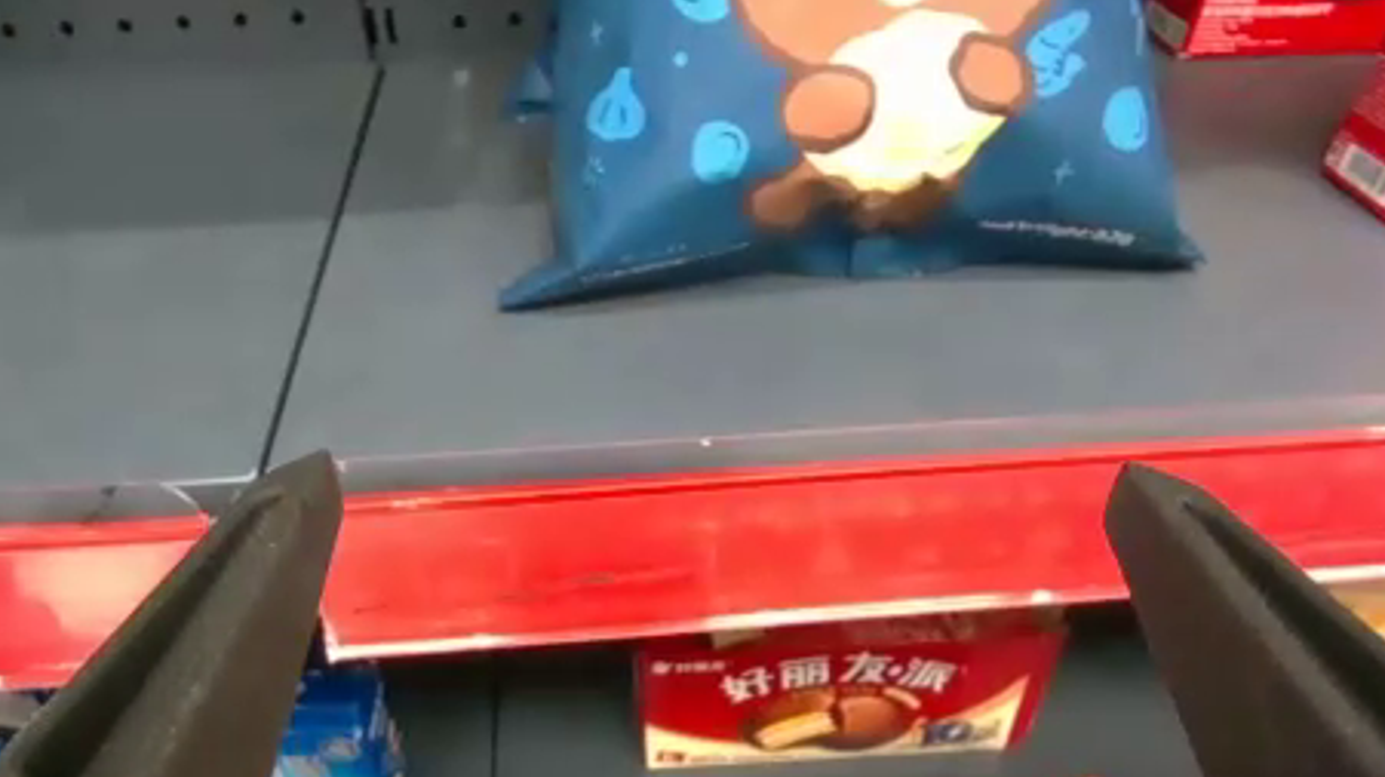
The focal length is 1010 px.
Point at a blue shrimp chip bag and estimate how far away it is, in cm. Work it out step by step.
Pixel: (830, 121)
Endpoints: (553, 138), (1154, 101)
Size in the image = √((1154 − 553)² + (138 − 101)²) = 602 px
Physical size ≈ 17.0 cm
Depth = focal length × physical size / size in the image = 1010 × 17.0 / 602 = 28.5 cm
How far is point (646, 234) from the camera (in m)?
0.292
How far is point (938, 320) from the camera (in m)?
0.298
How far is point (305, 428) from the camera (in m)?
0.261
